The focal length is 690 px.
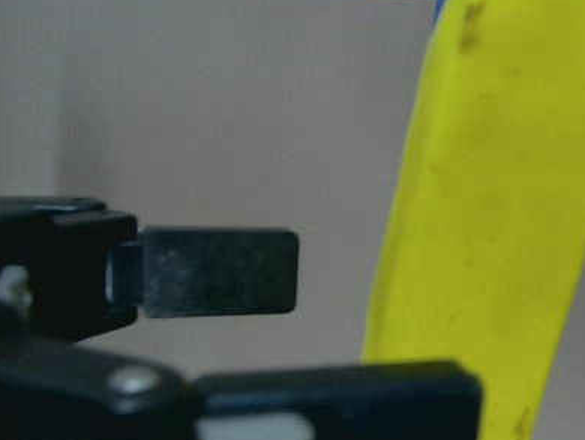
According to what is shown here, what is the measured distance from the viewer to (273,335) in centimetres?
43.6

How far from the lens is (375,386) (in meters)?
0.08

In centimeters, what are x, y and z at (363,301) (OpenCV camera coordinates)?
(4.2, 4.7, 40.2)

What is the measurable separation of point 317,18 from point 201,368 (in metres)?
0.24

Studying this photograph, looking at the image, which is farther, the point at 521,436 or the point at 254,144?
the point at 254,144

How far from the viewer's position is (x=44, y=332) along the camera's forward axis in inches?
5.86

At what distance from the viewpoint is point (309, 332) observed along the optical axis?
422 mm

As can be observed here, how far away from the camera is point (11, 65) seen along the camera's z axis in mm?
554

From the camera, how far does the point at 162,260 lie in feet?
0.56

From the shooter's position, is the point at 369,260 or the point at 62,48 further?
the point at 62,48

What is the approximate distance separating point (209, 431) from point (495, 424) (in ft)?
0.19

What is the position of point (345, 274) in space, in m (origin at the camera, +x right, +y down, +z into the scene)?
(0.032, 0.032, 0.408)

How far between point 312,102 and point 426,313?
0.32 meters

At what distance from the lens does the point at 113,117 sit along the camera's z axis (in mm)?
501

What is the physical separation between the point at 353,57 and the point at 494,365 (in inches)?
12.34

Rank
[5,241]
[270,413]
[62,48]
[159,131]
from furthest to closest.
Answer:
1. [62,48]
2. [159,131]
3. [5,241]
4. [270,413]

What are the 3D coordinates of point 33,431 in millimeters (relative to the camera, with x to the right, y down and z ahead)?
(-28, 23, 78)

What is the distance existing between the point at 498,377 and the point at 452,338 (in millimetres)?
10

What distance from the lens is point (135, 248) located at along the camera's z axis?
0.17 metres

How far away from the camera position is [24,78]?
54.7 cm

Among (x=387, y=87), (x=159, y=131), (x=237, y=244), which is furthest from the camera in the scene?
(x=159, y=131)

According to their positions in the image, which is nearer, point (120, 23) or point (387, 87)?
point (387, 87)

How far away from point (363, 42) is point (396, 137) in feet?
0.19
